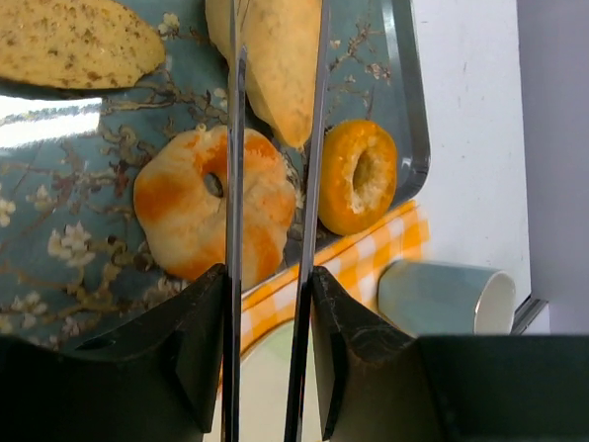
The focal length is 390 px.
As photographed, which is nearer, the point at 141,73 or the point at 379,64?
the point at 141,73

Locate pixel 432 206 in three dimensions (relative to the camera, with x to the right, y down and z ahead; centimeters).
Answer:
(16.5, -1.8, 47.0)

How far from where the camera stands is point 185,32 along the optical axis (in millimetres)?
253

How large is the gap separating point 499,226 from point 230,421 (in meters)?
0.570

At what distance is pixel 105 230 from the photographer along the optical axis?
0.762 feet

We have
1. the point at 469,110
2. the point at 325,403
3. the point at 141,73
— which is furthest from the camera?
the point at 469,110

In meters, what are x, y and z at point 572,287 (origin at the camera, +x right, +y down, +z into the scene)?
(0.504, 0.120, 0.708)

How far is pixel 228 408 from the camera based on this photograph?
137 millimetres

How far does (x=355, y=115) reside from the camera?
1.191 feet

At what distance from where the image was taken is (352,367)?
56mm

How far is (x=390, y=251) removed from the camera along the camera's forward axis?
41.0 cm

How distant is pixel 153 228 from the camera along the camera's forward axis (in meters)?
0.228

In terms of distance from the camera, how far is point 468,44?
0.495 metres

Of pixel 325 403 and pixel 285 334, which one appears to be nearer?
pixel 325 403

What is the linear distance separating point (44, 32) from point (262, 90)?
0.401 ft

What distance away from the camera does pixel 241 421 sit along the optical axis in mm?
303

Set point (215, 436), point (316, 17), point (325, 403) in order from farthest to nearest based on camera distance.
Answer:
point (215, 436), point (316, 17), point (325, 403)

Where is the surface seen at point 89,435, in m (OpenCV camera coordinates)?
(-0.028, 0.029, 0.050)

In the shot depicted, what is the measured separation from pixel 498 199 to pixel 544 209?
6.67 inches

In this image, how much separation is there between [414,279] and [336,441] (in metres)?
0.323

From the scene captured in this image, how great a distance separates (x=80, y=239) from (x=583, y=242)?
76.4 cm
